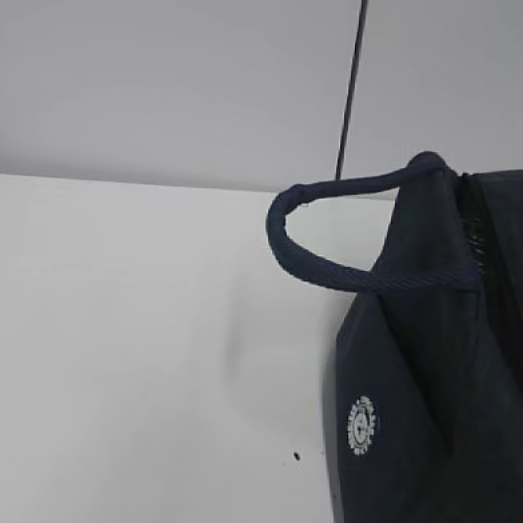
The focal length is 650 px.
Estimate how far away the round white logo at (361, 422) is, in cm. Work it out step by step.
Actual size ~ 3.8 cm
Opposite edges: (361, 396), (361, 454)
Size in the image = 454 - 396 = 58 px
Depth = focal length * actual size / size in the image = 650 * 3.8 / 58 = 42.6 cm
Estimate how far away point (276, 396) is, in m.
0.52
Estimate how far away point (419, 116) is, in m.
0.72
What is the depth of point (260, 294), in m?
0.60
